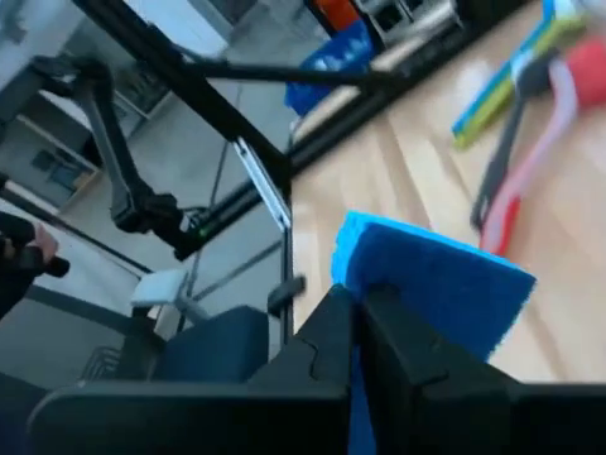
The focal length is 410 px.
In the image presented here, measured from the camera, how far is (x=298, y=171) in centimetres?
66.0

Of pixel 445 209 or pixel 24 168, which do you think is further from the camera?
pixel 24 168

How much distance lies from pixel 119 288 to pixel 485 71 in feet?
7.871

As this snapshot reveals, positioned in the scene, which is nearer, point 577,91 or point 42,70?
point 577,91

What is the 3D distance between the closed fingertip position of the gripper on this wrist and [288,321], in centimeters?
36.9

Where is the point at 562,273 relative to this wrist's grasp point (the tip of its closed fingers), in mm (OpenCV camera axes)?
(173, 14, 177)

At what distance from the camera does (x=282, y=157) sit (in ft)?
2.130

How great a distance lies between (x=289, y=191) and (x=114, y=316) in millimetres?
832

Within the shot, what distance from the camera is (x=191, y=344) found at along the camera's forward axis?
3.760ft

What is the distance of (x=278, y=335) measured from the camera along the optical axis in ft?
1.545

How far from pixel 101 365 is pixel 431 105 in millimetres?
1090

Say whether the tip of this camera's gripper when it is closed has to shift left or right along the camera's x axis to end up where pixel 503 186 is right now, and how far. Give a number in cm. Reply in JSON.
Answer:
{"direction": "right", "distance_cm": 16.0}

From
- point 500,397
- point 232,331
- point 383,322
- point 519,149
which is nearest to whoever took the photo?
point 500,397

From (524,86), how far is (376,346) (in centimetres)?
40.3

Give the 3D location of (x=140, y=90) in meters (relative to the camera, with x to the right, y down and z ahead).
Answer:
(-1.941, -1.637, 4.897)

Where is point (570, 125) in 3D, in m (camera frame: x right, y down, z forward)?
(0.236, -0.090, 0.353)

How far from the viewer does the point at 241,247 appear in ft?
8.390

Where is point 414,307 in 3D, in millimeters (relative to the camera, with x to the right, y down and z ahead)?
(29, 21, 104)

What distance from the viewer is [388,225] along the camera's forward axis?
9.8 centimetres

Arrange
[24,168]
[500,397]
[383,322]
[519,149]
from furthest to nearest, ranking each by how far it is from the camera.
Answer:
[24,168], [519,149], [383,322], [500,397]

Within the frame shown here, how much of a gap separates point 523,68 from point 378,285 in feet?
1.268

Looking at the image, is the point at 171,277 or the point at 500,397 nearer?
the point at 500,397

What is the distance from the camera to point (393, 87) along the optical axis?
1.868ft

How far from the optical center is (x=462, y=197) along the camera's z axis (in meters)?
0.392

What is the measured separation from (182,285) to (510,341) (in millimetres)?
868

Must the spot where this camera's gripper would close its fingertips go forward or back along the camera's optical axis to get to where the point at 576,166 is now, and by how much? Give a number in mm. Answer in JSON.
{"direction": "forward", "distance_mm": 219}

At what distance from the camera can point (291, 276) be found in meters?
0.508
